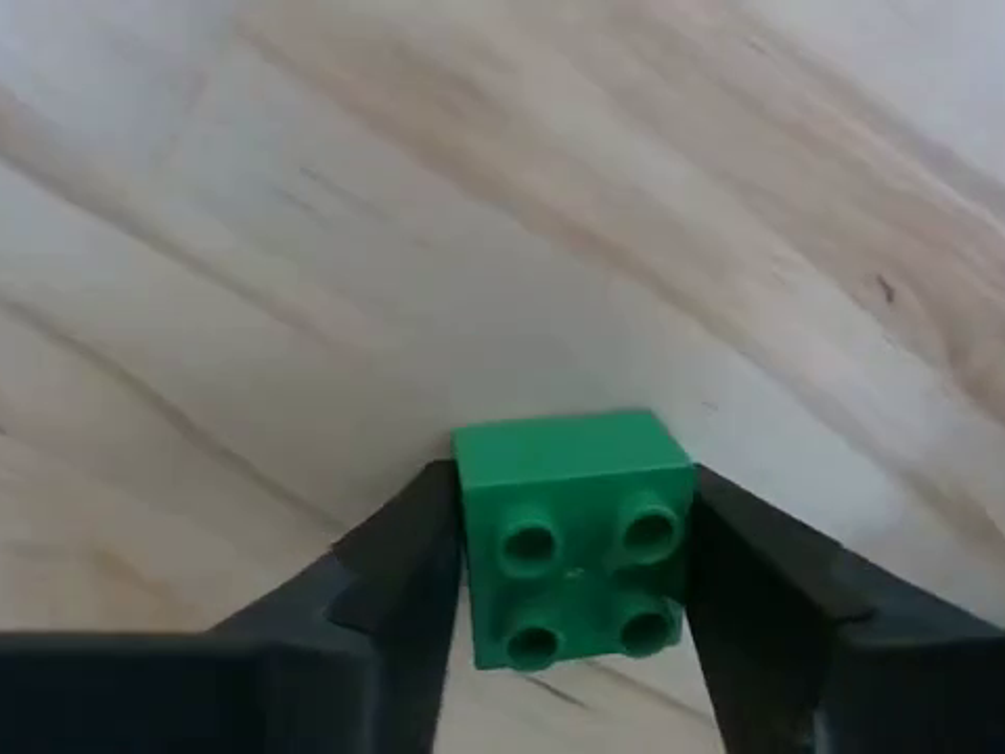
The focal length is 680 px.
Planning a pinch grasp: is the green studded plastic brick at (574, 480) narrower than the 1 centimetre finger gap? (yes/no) no
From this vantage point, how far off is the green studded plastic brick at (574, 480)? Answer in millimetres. 89 millimetres
